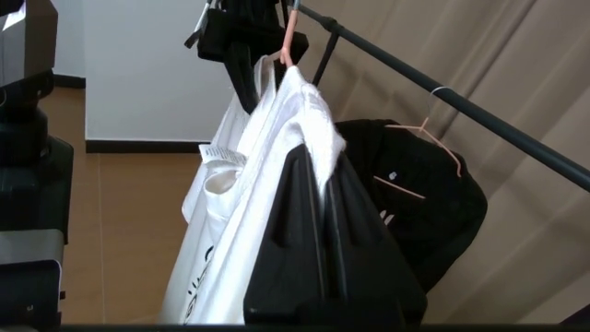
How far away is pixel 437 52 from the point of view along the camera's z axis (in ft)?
2.400

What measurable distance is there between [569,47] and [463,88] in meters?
0.194

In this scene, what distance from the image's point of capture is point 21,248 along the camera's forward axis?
368mm

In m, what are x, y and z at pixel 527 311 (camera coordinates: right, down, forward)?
(0.515, 0.322, 0.649)

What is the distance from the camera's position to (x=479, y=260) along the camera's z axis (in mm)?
722

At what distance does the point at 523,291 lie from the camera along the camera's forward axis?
0.651 metres

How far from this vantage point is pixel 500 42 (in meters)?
0.618

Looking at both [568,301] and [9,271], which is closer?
[9,271]

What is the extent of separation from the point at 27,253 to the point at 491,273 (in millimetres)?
888

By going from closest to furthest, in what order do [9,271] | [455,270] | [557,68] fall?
[9,271]
[557,68]
[455,270]

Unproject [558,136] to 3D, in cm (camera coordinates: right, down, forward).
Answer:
(50.4, -5.8, 56.1)

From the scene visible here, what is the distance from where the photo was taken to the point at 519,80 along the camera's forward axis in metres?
0.600

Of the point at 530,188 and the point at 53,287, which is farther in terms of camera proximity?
the point at 530,188

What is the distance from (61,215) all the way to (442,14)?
0.872m

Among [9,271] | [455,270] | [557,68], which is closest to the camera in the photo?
[9,271]

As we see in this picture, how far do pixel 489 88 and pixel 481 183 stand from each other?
22.1 cm

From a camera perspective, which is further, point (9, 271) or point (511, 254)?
point (511, 254)

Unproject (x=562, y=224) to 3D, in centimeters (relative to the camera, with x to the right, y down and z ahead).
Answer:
(52.8, 11.5, 57.8)

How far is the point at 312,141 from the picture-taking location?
4.25 inches

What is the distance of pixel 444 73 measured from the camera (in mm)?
726

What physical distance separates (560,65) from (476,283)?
1.705 ft

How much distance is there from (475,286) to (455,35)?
2.025ft

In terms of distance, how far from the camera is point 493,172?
2.209 ft
